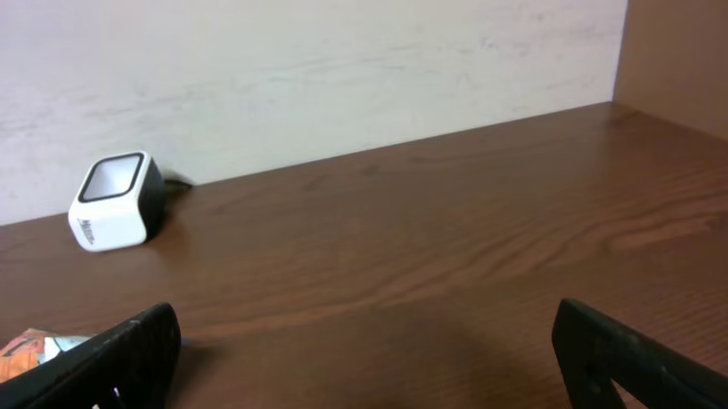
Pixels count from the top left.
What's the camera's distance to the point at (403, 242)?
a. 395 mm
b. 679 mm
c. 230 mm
a. 395 mm

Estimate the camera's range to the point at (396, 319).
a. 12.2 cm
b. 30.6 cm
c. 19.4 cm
b. 30.6 cm

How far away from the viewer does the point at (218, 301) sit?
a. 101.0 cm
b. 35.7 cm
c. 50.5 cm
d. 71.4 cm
b. 35.7 cm

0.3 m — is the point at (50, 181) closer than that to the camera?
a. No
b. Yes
a. No

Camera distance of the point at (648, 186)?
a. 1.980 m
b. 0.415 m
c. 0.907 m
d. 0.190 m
b. 0.415 m

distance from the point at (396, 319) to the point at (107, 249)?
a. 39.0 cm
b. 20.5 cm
a. 39.0 cm

